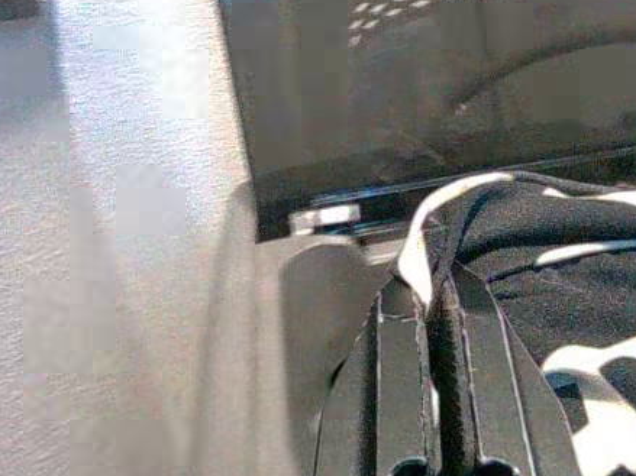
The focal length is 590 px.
Point (426, 65) to point (367, 62), how far? Use meters. Digits only. 0.040
Nearer to camera: point (426, 65), or point (499, 397)? point (499, 397)
Please tell me the depth of point (286, 135) as seen from the camera. Use meters. Digits only. 0.379
i need the depth for point (480, 57)
Use meters. Digits only. 0.378
Distance of point (562, 28) from the lens? Use meters. Digits only. 0.377
How far does point (499, 397) sit from point (480, 57)? Use meters. Digits only. 0.347
How far away from the viewer does point (299, 191) sit? Use meters. Digits only. 0.387
